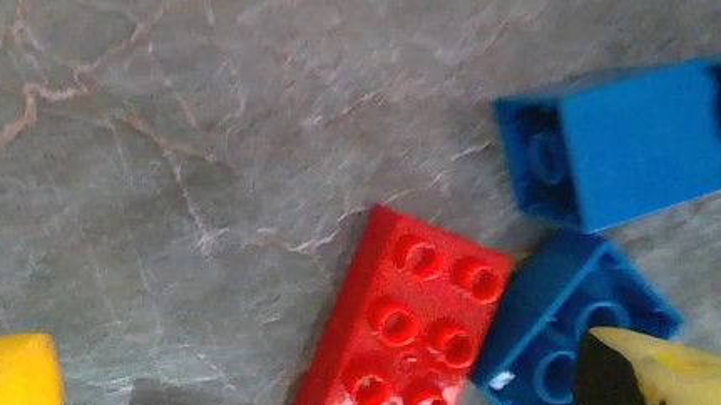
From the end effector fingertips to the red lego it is 6.7 centimeters.
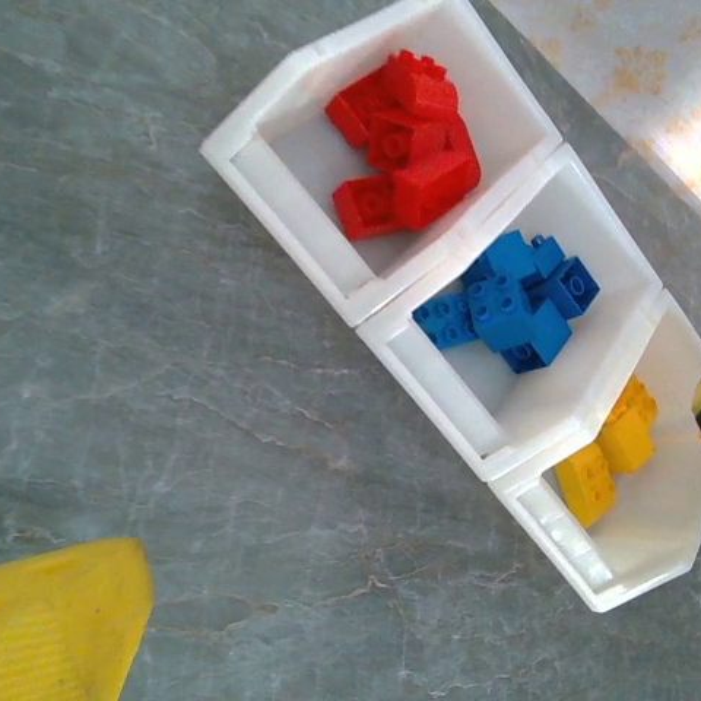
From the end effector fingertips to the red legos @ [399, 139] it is 29.4 centimeters.
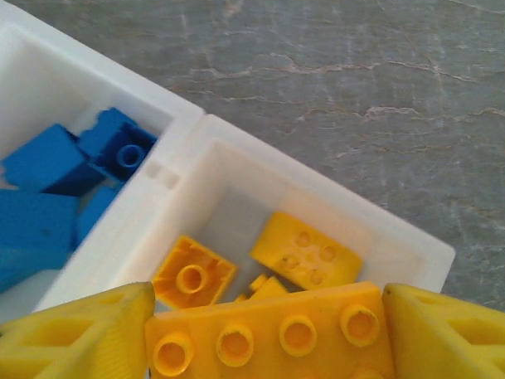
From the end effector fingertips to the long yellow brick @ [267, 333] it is 1.4 centimeters.
